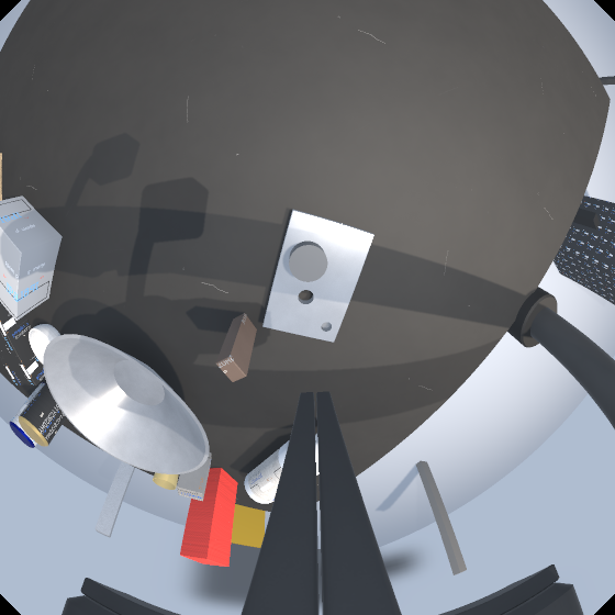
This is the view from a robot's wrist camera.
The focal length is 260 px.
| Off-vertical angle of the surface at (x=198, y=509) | 0° |
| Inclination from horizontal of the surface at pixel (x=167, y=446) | 42° |
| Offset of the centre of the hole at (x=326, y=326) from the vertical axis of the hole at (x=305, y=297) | 0.040 meters |
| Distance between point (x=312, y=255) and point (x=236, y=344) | 0.100 meters |
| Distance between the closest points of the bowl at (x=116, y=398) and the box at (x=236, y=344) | 0.064 meters |
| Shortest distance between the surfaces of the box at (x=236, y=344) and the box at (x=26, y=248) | 0.246 meters |
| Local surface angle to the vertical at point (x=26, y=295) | 0° |
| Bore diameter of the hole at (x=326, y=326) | 0.011 meters |
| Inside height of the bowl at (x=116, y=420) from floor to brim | 0.071 meters |
